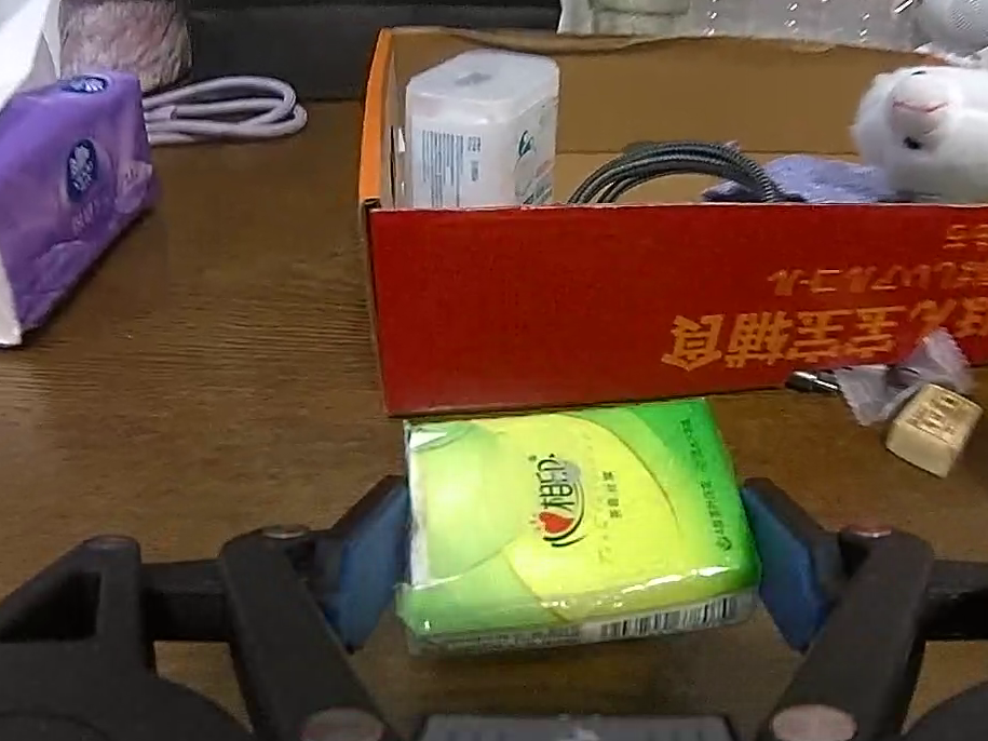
The width of the green tissue pack located at (551, 525) is 60 millimeters.
Between the orange-red cardboard box located at (652, 296) and the green tissue pack located at (551, 525), the greater distance from the camera belongs to the orange-red cardboard box.
